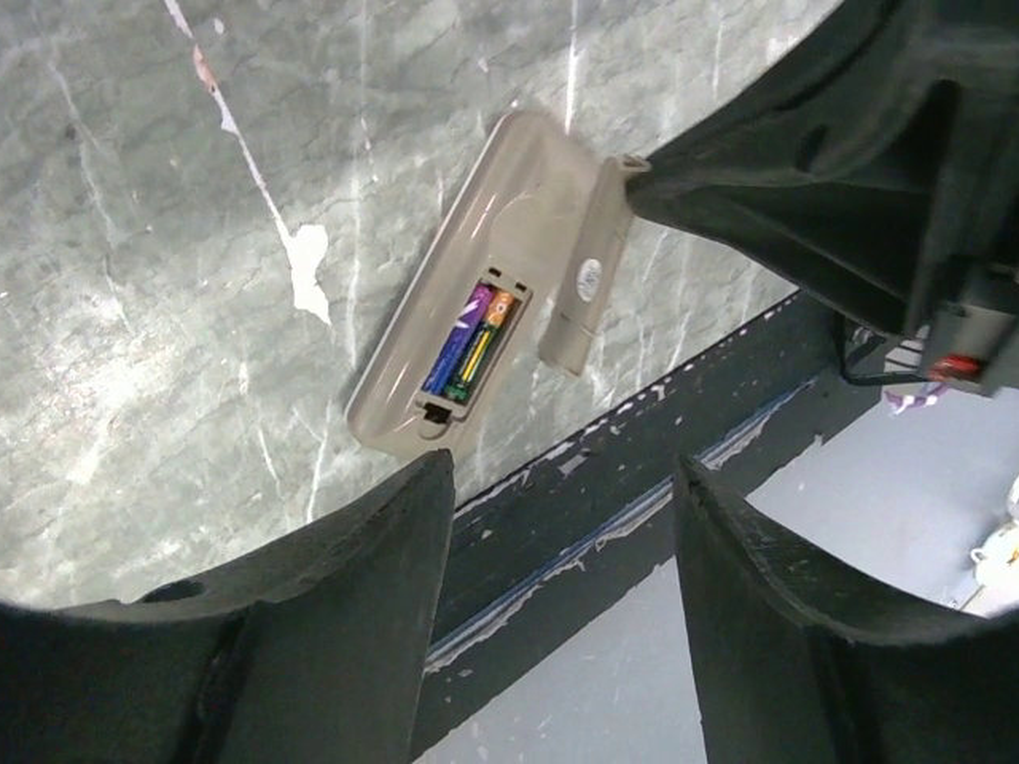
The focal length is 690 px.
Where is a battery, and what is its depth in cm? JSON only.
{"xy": [475, 309], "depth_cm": 24.4}
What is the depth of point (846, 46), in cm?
11.8
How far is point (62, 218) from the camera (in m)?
0.182
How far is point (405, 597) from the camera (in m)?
0.110
